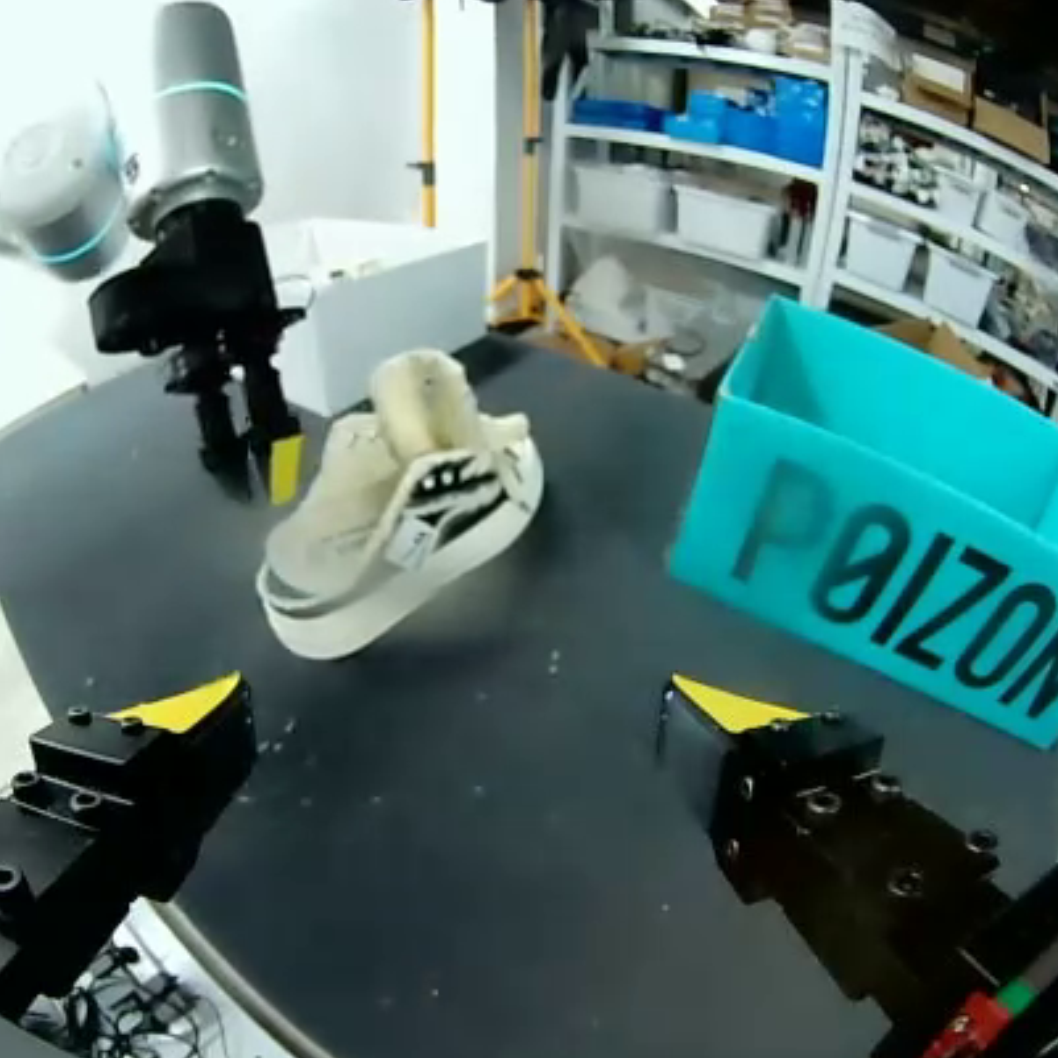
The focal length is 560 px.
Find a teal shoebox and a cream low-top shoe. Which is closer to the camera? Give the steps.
Teal shoebox: at (911, 555), depth ≈ 26.2 cm
Cream low-top shoe: at (391, 518), depth ≈ 34.3 cm
Comparison: 26.2 < 34.3
Closer to the camera: teal shoebox
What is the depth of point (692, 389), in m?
1.648
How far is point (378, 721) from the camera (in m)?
0.309
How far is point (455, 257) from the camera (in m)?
0.642
